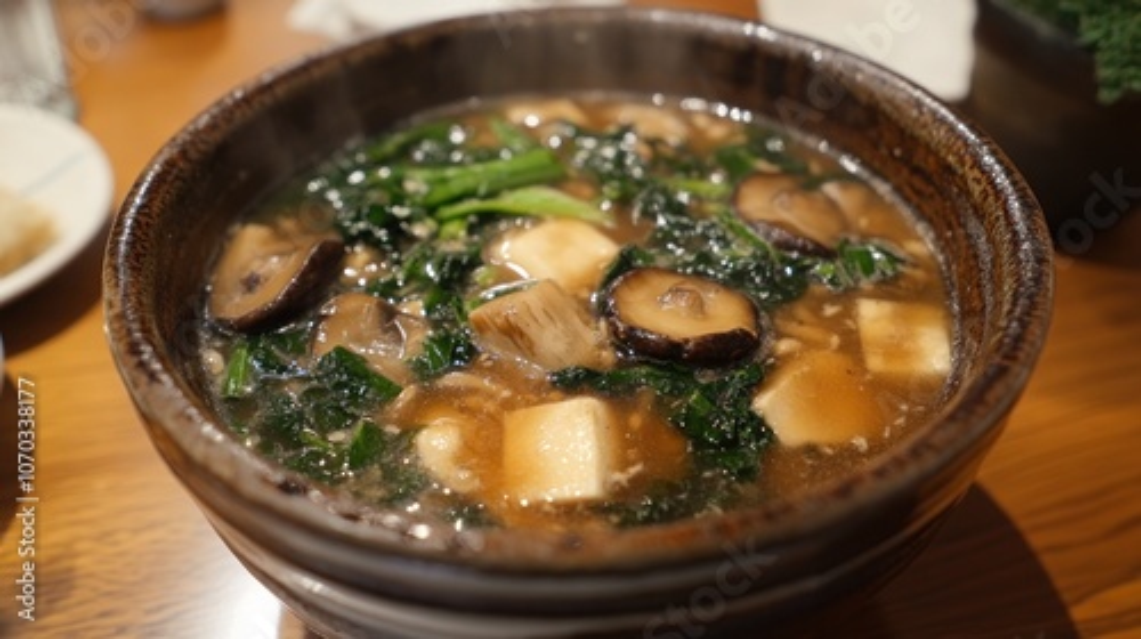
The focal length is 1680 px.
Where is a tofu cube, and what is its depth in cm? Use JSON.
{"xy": [539, 329], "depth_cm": 33.9}
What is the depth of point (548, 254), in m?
0.367
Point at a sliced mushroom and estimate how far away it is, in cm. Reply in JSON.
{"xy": [681, 318], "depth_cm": 34.0}
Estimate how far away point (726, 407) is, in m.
0.326
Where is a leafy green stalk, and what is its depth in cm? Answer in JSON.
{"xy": [528, 206], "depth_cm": 38.4}
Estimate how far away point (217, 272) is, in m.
0.366
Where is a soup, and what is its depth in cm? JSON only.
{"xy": [573, 316], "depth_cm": 34.7}
